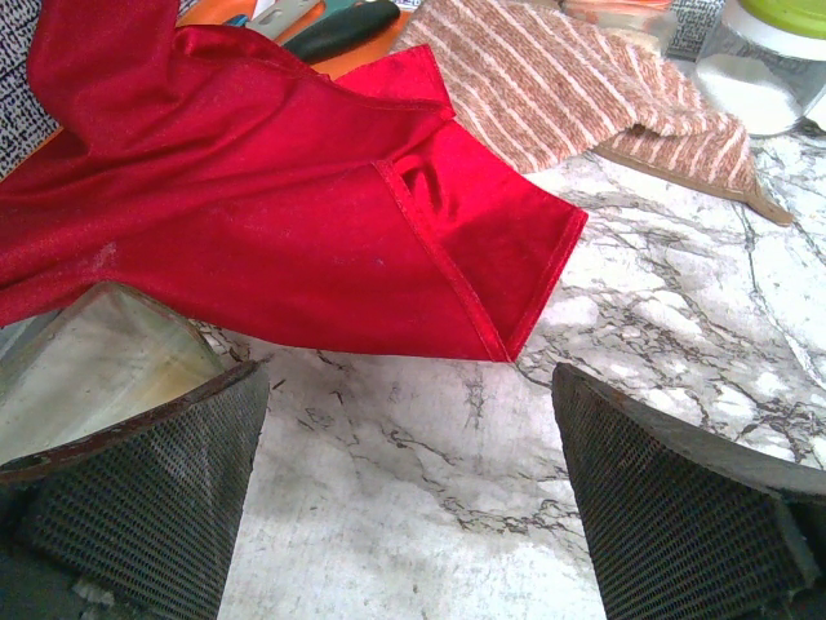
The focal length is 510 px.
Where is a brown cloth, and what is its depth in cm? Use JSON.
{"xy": [546, 87], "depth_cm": 30.8}
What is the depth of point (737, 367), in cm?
24.8
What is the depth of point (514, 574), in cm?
19.2
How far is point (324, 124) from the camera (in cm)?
30.5
